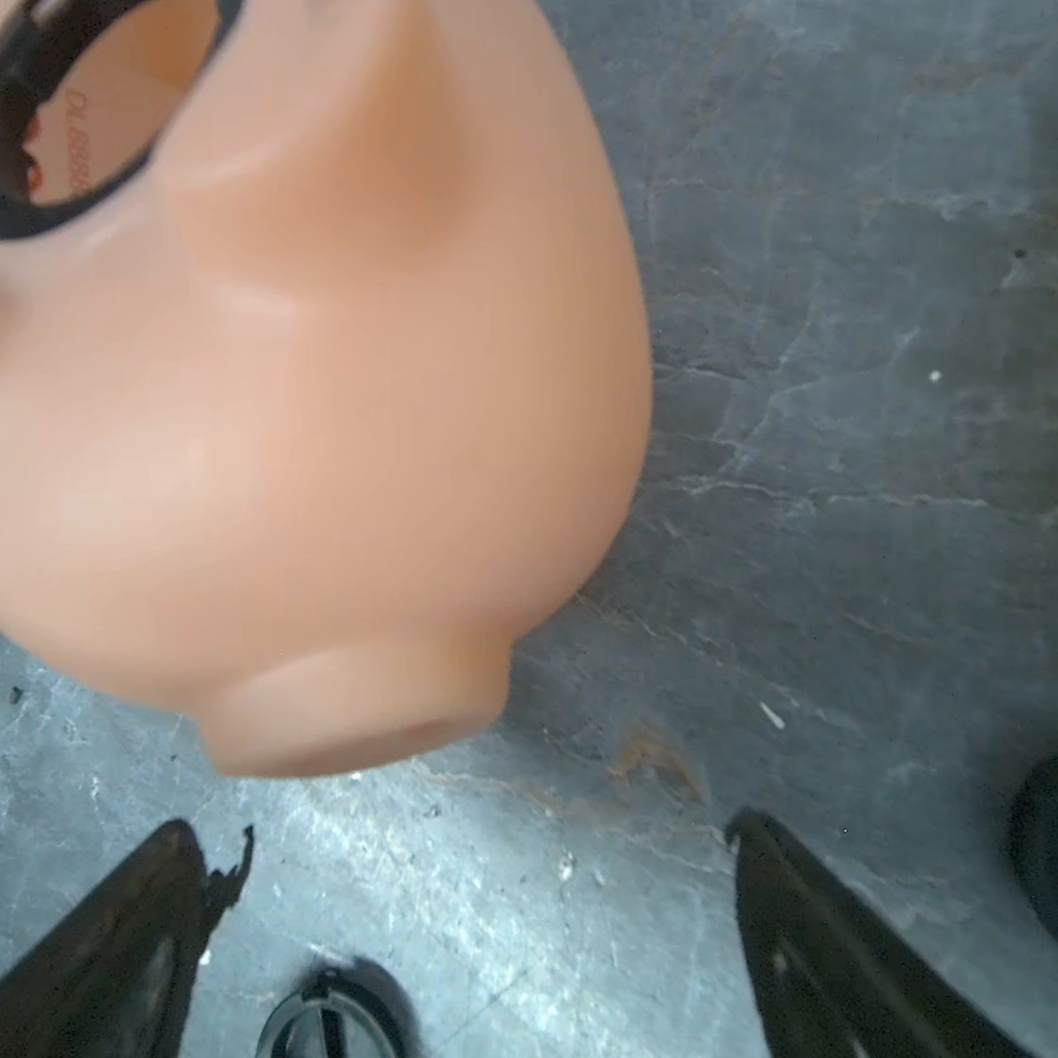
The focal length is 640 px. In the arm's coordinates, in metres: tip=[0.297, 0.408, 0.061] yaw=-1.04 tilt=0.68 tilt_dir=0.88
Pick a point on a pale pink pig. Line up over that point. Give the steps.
Pale pink pig: pixel (205, 361)
Going straight down, the gripper lands at: (527, 768)
Error right in the picture ≈ -0.014 m
Error up in the picture ≈ 0.055 m
Picture right, in the arm's axes = (cos(yaw), sin(yaw)) = (cos(-1.04), sin(-1.04)) = (0.506, -0.862)
Picture up, in the arm's axes = (-sin(yaw), cos(yaw)) = (0.862, 0.506)
Move = error right × picture right + error up × picture up = -0.014 × (0.506, -0.862) + 0.055 × (0.862, 0.506) = (0.040, 0.040) m
Target = tip + move = (0.297, 0.408) + (0.040, 0.040) = (0.337, 0.448) m
Distance to move = √(0.040² + 0.040²) = 0.057 m
Lined up before the move (within 0.02 m)? 0.057 ≥ 0.02, so no
